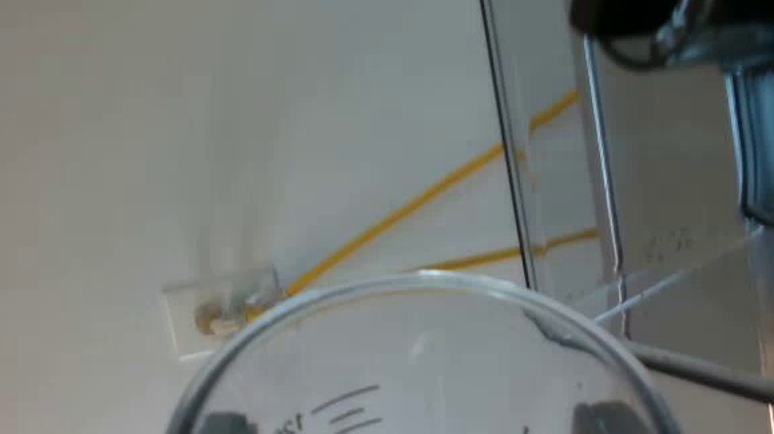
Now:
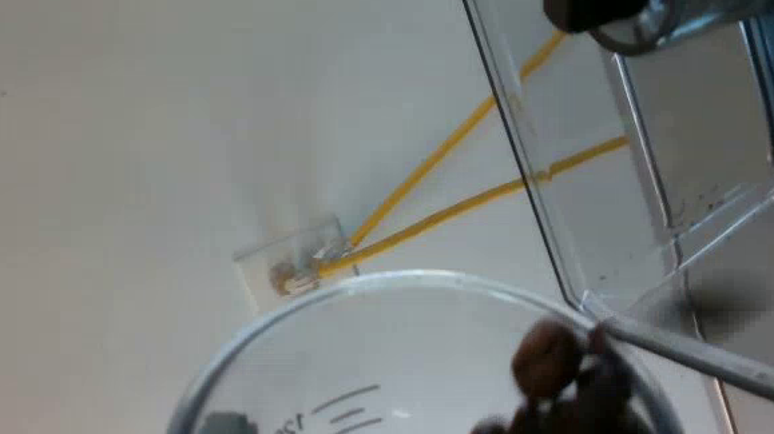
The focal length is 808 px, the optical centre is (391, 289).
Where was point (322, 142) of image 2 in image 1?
[273, 190]
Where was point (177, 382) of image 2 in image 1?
[78, 409]
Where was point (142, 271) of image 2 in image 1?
[63, 289]
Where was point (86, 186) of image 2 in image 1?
[22, 193]
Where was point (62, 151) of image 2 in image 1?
[4, 154]
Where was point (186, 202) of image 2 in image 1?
[123, 226]
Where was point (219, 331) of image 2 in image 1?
[133, 363]
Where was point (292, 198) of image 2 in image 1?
[232, 240]
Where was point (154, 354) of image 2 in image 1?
[59, 376]
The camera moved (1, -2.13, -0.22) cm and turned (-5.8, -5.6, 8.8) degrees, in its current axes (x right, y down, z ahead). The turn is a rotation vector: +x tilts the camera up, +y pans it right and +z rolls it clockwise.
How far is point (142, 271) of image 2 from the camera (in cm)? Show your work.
In image 1: (63, 289)
Lens distortion: small
With the camera's turn undone = (63, 289) rotated by (5.8, 5.6, -8.8) degrees = (148, 251)
Parallax in y = 251 - 271 = -20 px
Pixels from centre = 251 - 289 = -38 px
Depth = (focal length × move down - pixels from centre × move ahead) / parallax = (808 × (-2.13) - (-38) × (-0.22)) / (-20) = (-1721.04 - 8.36) / (-20) = -1729.4 / (-20) = 86.5 cm
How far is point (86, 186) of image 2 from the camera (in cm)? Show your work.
In image 1: (22, 193)
Lens distortion: small
With the camera's turn undone = (22, 193) rotated by (5.8, 5.6, -8.8) degrees = (93, 165)
Parallax in y = 165 - 186 = -21 px
Pixels from centre = 165 - 289 = -124 px
Depth = (focal length × move down - pixels from centre × move ahead) / parallax = (808 × (-2.13) - (-124) × (-0.22)) / (-21) = (-1721.04 - 27.28) / (-21) = -1748.32 / (-21) = 83.3 cm
